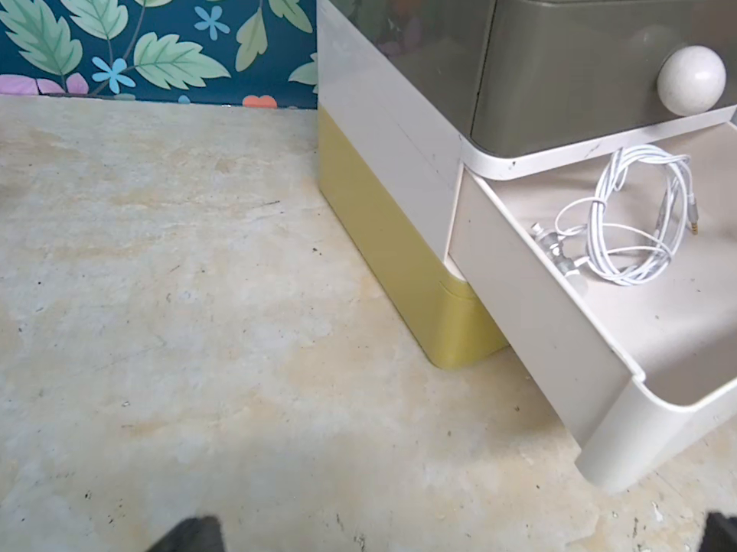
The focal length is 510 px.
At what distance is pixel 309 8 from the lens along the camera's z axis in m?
0.486

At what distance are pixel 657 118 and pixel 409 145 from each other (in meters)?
0.128

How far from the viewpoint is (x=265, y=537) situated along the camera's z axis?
254 mm

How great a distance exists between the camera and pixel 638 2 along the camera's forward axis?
17.9 cm

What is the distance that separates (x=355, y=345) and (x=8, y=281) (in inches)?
8.12

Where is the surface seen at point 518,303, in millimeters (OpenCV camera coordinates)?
(66, 11, 215)

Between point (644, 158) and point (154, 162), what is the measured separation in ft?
1.204

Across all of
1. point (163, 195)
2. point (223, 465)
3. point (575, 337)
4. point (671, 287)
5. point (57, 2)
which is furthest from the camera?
point (57, 2)

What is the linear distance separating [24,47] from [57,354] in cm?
31.6

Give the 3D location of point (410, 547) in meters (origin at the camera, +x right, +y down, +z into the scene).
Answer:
(0.022, 0.120, 0.250)

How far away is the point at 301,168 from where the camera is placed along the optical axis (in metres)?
0.450

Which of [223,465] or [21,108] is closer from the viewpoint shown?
[223,465]

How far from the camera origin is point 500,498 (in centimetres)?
26.3

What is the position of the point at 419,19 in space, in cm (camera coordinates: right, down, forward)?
(2.4, -11.0, 22.9)

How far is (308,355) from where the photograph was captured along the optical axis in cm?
32.1

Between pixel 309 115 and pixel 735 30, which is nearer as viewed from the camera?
pixel 735 30

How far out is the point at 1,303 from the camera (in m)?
0.343

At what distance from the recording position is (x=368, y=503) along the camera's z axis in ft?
0.865

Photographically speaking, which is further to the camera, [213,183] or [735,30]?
[213,183]

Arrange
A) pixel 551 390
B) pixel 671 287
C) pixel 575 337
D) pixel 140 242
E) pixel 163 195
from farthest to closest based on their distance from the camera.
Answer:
pixel 163 195
pixel 140 242
pixel 671 287
pixel 551 390
pixel 575 337

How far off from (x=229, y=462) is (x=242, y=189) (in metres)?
0.212

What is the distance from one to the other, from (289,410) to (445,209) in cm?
13.4

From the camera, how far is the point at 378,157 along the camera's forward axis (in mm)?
307
